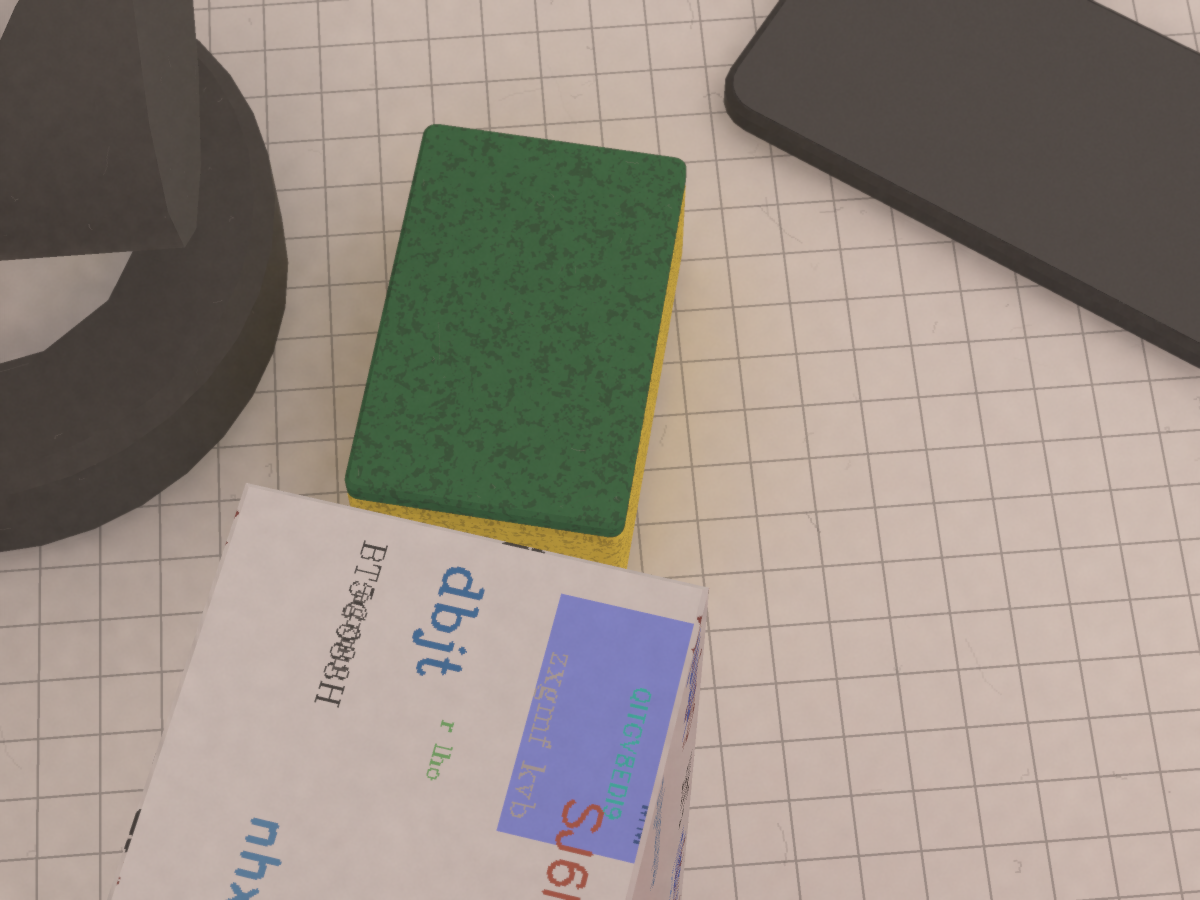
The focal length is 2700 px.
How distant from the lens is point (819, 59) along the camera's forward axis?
62.1 cm

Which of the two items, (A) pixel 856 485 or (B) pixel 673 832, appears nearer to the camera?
(B) pixel 673 832

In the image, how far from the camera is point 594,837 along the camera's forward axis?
0.367 metres

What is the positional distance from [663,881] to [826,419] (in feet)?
0.571

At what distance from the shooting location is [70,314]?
0.557 metres

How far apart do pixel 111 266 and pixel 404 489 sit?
79mm

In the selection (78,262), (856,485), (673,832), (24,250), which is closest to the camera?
(673,832)

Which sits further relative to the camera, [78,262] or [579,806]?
[78,262]

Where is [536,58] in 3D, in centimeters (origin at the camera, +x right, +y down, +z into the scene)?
(-1.5, -9.2, 63.1)

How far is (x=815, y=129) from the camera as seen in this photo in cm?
61.3

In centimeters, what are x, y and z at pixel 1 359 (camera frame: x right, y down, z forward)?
(-12.3, -1.9, 55.7)

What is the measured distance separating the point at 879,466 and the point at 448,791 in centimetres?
23.5

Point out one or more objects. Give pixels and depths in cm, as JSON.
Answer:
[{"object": "sponge", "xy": [522, 342], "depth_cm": 55.6}]

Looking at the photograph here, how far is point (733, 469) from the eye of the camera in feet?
1.922

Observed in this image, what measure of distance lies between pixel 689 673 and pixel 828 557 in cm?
19.9

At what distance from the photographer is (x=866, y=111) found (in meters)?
0.615

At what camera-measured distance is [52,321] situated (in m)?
0.554

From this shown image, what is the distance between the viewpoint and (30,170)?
1.550 ft
